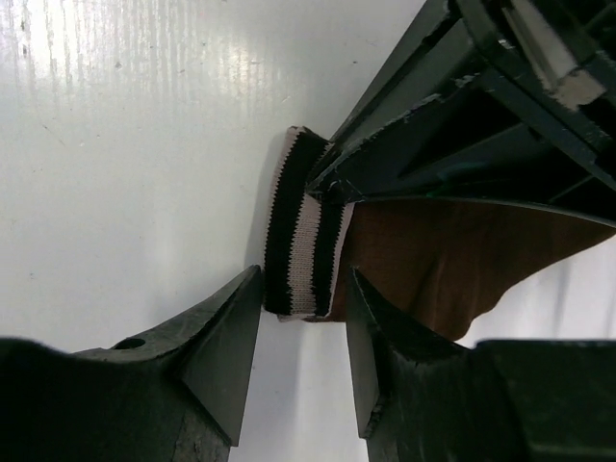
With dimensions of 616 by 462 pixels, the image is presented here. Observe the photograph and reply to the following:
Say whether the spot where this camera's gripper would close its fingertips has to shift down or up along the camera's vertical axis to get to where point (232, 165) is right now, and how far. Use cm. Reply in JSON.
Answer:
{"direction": "up", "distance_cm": 4.5}

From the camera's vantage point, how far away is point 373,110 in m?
0.12

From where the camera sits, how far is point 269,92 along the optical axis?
154 mm

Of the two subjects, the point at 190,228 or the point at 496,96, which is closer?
the point at 496,96

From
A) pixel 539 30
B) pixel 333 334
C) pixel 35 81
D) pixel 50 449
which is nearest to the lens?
pixel 50 449

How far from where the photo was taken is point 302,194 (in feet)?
0.49

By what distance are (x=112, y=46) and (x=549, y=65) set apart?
0.14 metres

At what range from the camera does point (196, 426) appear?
2.88 inches

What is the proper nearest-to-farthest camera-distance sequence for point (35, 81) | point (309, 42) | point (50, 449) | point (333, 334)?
point (50, 449)
point (35, 81)
point (309, 42)
point (333, 334)

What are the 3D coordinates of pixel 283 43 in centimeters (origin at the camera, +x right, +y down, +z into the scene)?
(-1.3, -7.5, 15.3)

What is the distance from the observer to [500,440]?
32 mm

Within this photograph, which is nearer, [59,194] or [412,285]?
[59,194]

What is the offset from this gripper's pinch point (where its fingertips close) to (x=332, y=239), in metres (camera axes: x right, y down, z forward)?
(0.012, -0.014, 0.008)

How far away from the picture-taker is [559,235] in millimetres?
217

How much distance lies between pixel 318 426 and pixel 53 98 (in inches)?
7.28

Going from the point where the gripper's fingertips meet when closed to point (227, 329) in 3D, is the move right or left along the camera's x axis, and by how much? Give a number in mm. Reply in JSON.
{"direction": "left", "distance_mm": 17}

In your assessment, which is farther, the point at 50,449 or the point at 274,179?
the point at 274,179

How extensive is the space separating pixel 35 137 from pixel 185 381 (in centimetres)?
11.2

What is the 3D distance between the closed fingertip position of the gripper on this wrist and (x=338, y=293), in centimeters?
3.4

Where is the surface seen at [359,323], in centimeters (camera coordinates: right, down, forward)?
(1.2, 2.5, 10.0)

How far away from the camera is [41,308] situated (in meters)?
0.14

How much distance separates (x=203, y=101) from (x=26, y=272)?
90 mm

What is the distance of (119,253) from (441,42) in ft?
0.43

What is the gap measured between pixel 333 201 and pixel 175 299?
0.08 m

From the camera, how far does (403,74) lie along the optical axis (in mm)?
117

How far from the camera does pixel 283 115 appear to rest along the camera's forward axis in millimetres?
158

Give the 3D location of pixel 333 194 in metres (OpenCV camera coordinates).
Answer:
(0.007, -0.013, 0.148)
